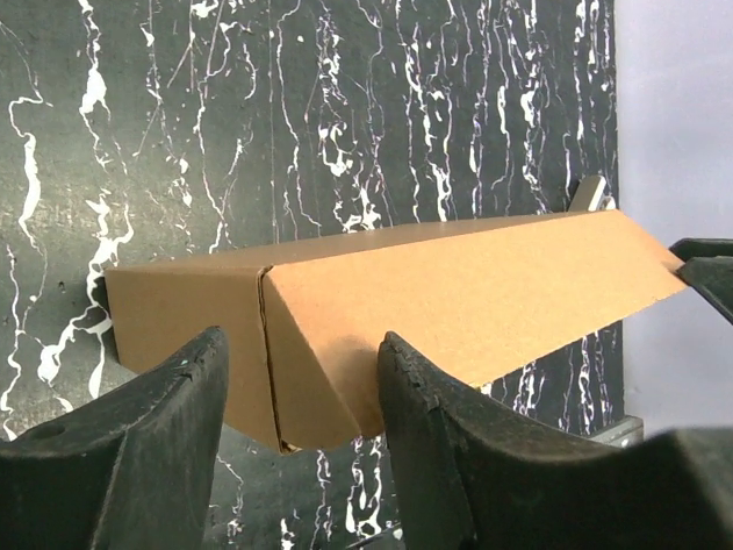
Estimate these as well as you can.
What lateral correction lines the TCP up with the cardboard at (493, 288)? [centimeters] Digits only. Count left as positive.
-7.6
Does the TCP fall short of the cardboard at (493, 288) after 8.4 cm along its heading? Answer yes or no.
no
